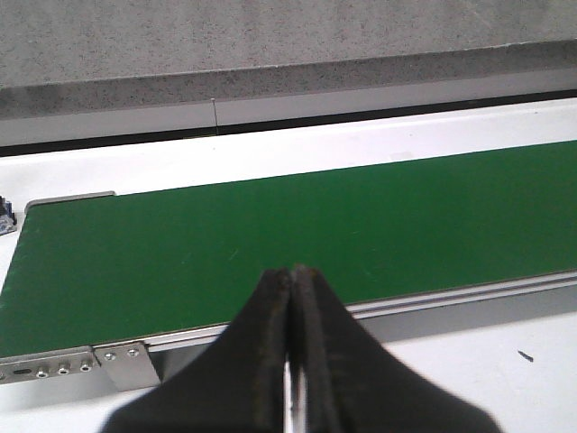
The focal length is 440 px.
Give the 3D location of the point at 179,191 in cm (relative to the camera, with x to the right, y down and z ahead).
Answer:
(-10.2, -0.5, 41.3)

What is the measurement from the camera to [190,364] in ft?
0.24

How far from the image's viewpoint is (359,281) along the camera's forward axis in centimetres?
34.2

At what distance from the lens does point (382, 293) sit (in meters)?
0.34

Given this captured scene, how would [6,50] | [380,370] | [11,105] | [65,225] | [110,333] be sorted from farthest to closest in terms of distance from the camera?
1. [6,50]
2. [11,105]
3. [65,225]
4. [110,333]
5. [380,370]

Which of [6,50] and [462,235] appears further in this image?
[6,50]

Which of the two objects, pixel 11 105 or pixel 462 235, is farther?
pixel 11 105

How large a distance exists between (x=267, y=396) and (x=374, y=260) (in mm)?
304

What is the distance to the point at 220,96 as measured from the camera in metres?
0.54

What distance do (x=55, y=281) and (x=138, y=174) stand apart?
0.21m

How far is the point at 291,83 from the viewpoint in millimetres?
542

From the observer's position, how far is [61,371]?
0.31 m

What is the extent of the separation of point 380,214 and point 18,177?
0.43 meters

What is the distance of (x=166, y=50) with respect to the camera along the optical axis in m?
0.55

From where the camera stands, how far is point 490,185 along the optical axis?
414mm

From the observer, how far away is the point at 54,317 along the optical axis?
0.32 metres

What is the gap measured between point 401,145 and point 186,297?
0.35 meters

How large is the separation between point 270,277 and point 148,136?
1.679ft

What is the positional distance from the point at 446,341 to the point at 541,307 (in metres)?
0.10

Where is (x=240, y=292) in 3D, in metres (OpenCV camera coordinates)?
(-0.037, 0.073, 0.337)

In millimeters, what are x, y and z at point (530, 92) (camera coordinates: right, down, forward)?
(343, -148, 634)

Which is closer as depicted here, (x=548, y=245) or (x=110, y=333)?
(x=110, y=333)

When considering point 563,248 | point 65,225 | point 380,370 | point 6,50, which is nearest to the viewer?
point 380,370
